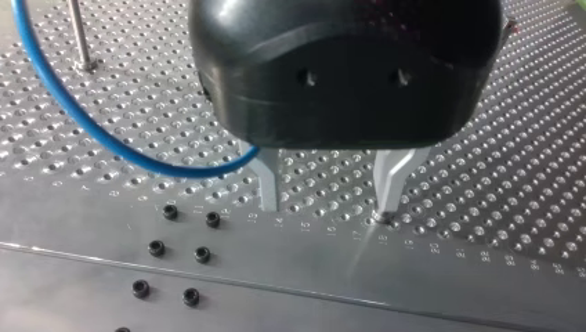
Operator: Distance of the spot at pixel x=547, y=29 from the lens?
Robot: 64.6 centimeters
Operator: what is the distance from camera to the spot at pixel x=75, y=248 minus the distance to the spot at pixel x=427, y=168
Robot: -11.2 centimeters
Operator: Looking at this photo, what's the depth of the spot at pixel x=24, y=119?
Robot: 34.0 centimeters
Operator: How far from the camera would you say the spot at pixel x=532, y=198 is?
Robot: 37.9 centimeters
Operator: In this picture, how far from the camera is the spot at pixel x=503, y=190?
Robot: 38.0 centimeters
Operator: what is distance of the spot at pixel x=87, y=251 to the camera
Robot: 27.2 centimeters
